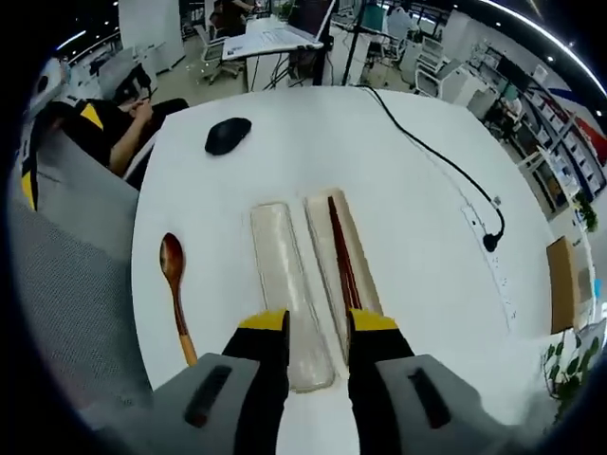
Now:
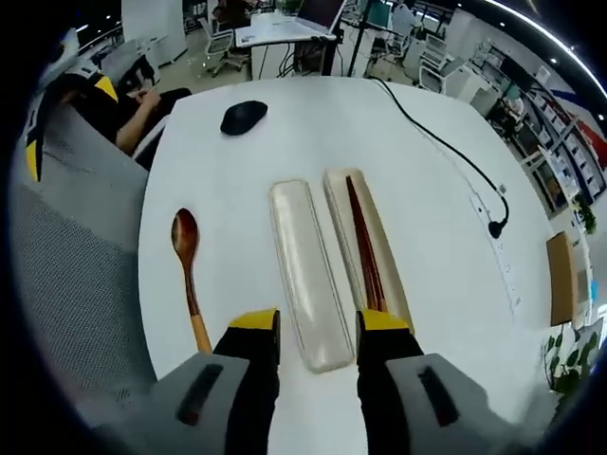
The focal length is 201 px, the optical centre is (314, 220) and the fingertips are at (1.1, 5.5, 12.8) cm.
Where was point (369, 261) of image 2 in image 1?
[350, 284]
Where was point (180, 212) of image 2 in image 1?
[166, 237]
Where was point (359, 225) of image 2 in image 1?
[340, 249]
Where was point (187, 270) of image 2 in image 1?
[175, 293]
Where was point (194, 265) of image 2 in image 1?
[181, 288]
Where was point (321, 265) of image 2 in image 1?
[301, 292]
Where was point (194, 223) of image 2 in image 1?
[180, 248]
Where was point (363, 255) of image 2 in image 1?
[344, 281]
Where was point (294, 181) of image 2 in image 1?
[275, 204]
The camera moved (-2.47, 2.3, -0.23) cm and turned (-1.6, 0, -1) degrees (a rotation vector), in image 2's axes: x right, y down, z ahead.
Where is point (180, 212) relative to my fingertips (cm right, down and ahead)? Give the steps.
Match in image 1: (166, 237)
Lens distortion: too large to triangulate
Estimated depth ≈ 21.3 cm
Right of the camera ≈ -17.0 cm
Down from the camera ≈ -0.9 cm
From the fingertips = (right, down, depth) − fingertips = (-17.0, -0.9, 21.3) − (1.1, 5.5, 12.8) = (-18.1, -6.4, 8.5) cm
Between the fingers? no
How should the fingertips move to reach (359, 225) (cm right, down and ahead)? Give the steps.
Match in image 1: (340, 249)
Lens distortion: small
Corrected for the turn = (340, 249) rotated by (1.6, 0, 1) degrees = (339, 244)
Shift in x = 339 − 359 = -20 px
Pixels from centre = 339 − 314 = 25 px
Depth = (focal length × move right − pixels from centre × move ahead) ÷ shift = (201 × (-2.47) − 25 × (-0.23)) ÷ (-20) = (-496.47 − (-5.75)) ÷ (-20) = -490.72 ÷ (-20) = 24.5 cm
Right of the camera = (x − centre x) × depth ÷ focal length = (359 − 314) × 24.5 ÷ 201 = 5.5 cm
Down from the camera = (y − centre y) × depth ÷ focal length = (225 − 220) × 24.5 ÷ 201 = 0.6 cm
From the fingertips = (right, down, depth) − fingertips = (5.5, 0.6, 24.5) − (1.1, 5.5, 12.8) = (4.4, -4.9, 11.7) cm
Between the fingers? no
